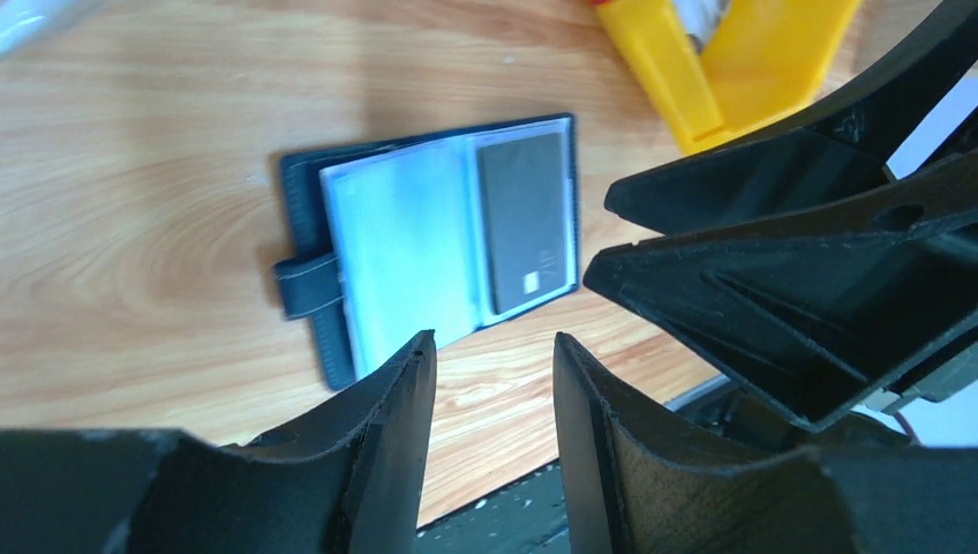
If you use the yellow bin @ (721, 91) as a reference, is the card holder @ (457, 193) on the left or the right in the photo? left
In the picture, is the grey credit card further left or further right than the yellow bin @ (721, 91)? left
To put the card holder @ (457, 193) at the yellow bin @ (721, 91), which way in the frame must it move? Answer with up or down. up
Is it true that advancing the gripper 100 millimeters would make its fingertips undershoot the yellow bin @ (721, 91)? Yes or no? yes
Suppose the gripper extends 260 millimeters forward. Do the fingertips end up beyond the point level with the grey credit card? Yes or no? yes
